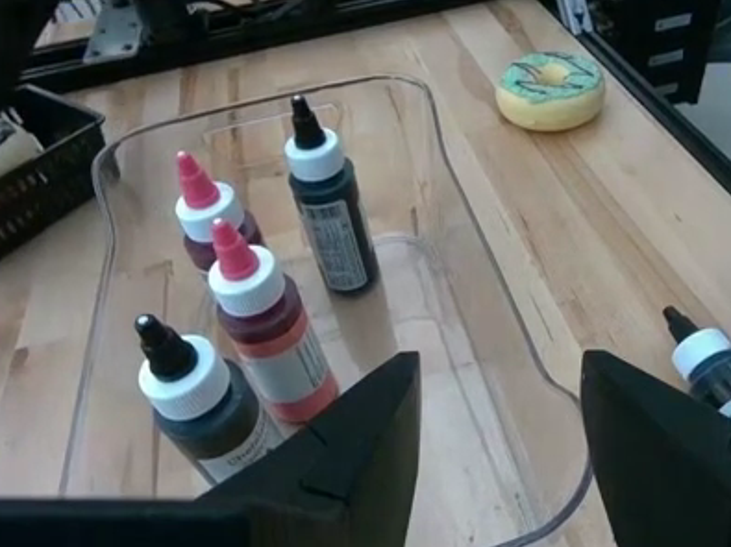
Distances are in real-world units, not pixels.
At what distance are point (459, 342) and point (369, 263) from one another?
71 millimetres

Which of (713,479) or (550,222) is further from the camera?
(550,222)

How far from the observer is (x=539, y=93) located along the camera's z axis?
426mm

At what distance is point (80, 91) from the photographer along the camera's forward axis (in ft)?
1.985

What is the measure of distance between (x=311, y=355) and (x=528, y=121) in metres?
0.255

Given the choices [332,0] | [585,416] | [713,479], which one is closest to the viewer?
[713,479]

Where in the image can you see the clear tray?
(465, 281)

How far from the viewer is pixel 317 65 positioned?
568mm

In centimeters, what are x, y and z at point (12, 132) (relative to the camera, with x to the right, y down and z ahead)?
(-23.9, -9.7, 44.5)

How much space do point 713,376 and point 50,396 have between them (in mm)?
342

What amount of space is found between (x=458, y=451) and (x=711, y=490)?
0.229 m

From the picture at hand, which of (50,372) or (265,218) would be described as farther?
(265,218)

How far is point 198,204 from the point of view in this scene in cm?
28.2

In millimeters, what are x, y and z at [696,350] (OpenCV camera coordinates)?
(153, 36, 259)

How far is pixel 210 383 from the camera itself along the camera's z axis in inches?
8.65

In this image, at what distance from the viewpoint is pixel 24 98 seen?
50.5 centimetres

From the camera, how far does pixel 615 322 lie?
1.019ft

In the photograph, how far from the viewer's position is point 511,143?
435 mm
